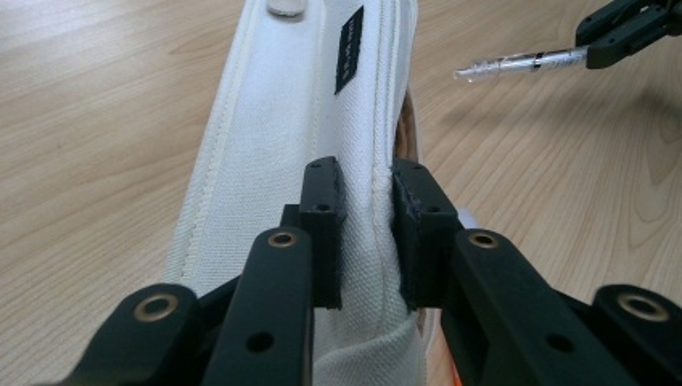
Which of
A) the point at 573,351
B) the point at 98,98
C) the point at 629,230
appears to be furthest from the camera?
the point at 629,230

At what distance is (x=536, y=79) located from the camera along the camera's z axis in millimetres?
283

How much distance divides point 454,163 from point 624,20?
0.147m

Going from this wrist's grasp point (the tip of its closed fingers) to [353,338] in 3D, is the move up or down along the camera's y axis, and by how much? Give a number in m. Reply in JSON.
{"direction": "down", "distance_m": 0.031}

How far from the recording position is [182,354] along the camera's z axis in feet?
0.180

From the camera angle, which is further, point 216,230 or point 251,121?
point 251,121

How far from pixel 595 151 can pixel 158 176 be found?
290 mm

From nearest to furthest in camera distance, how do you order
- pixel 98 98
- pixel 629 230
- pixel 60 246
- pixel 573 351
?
pixel 573 351, pixel 60 246, pixel 98 98, pixel 629 230

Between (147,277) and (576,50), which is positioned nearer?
(147,277)

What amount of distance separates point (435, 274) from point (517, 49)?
29.2 cm

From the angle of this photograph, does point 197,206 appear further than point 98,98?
No

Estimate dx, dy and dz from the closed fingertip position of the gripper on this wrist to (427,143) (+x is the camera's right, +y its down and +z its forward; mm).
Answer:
(45, -38, 109)

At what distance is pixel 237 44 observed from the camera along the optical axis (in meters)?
0.221

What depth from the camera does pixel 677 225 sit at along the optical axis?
9.09 inches

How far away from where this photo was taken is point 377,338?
88 millimetres

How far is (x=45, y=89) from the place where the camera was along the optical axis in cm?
18.7

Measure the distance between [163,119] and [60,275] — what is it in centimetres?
9.1

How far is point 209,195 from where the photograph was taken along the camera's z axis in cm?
16.9

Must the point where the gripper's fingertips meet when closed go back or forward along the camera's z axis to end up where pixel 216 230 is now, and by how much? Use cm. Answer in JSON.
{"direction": "forward", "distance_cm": 4.8}

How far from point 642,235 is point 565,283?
7.9 cm

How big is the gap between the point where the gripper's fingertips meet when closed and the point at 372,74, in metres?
0.051

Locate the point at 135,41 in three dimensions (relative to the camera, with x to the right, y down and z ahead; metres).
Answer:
(-0.128, -0.095, 0.217)

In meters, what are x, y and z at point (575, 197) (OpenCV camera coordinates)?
(0.153, 0.003, 0.225)

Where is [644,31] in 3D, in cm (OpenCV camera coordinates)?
(18.6, -9.8, 21.2)

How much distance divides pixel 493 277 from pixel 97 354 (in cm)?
6.5

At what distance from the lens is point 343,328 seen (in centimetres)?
9.2

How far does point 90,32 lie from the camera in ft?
0.701
